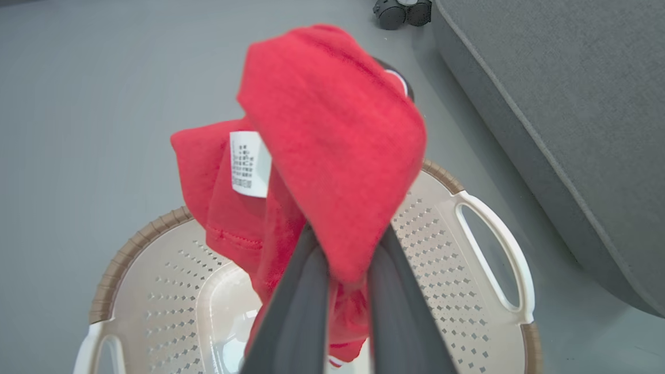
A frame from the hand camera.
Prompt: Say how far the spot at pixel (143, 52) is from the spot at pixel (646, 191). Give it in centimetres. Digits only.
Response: 67.8

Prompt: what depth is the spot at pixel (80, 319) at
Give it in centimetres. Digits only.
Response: 31.2

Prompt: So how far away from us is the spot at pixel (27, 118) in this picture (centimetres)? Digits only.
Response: 37.2

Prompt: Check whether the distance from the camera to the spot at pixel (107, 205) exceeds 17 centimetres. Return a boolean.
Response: true

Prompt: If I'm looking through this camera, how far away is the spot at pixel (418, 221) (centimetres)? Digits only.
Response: 31.7

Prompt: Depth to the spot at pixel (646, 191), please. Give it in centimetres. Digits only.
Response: 25.7

